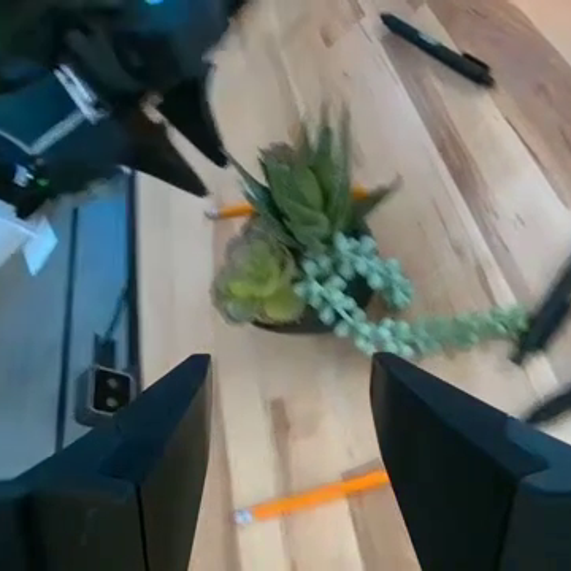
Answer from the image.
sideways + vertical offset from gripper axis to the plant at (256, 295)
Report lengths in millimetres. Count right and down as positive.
-7, 58

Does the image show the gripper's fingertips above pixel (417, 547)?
yes

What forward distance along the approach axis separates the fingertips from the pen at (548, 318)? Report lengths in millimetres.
142

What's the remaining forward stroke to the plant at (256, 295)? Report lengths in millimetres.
191

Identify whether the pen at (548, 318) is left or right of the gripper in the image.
right

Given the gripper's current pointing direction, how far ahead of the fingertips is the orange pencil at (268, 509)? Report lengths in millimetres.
166

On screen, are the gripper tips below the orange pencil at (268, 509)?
no

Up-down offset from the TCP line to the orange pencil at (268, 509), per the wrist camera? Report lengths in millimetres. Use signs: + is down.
198

